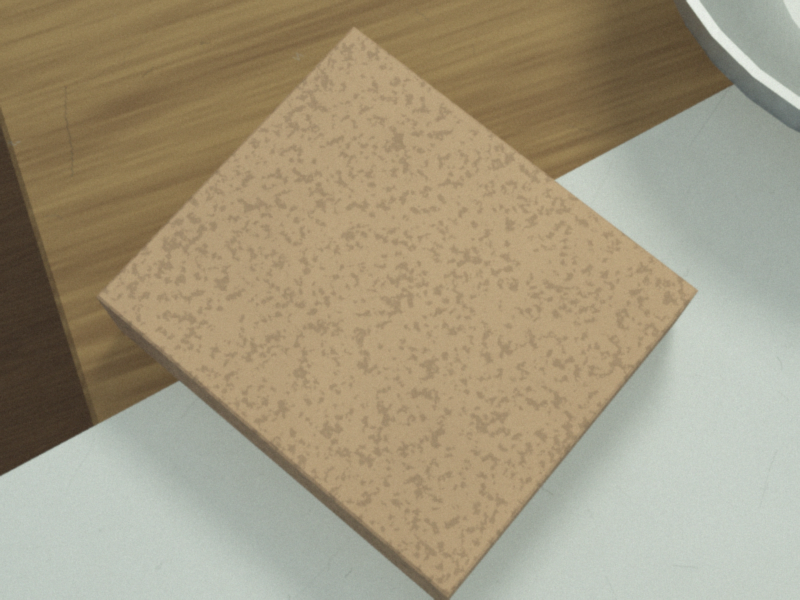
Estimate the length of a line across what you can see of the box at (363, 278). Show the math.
Actual size ≈ 12.8 cm
Edges: (223, 163), (571, 448)
Apparent size = √((571 − 223)² + (448 − 163)²) = 450 px
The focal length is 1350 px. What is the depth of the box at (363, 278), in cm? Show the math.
Distance = focal length × actual size ÷ apparent size = 1350 × 12.8 ÷ 450 = 38.4 cm
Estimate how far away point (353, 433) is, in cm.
36.8
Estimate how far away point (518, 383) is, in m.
0.372
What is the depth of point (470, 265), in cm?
38.2
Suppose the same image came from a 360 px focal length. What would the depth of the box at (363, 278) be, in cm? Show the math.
Distance = focal length × actual size ÷ apparent size = 360 × 12.8 ÷ 450 = 10.2 cm
